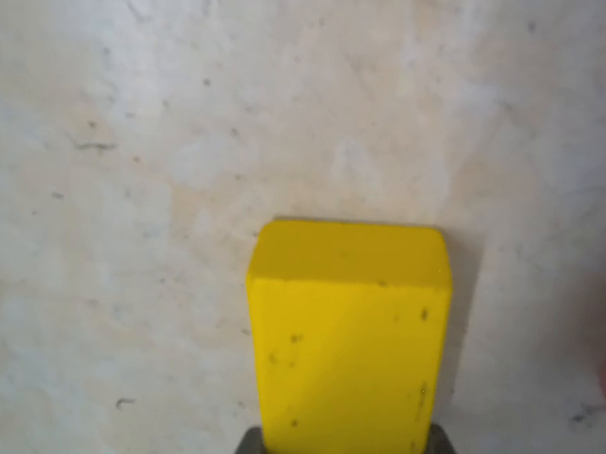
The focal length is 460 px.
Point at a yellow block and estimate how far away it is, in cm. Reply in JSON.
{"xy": [348, 287], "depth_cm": 6.3}
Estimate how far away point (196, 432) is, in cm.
10.5
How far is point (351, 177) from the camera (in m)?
0.071
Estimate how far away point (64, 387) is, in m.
0.102
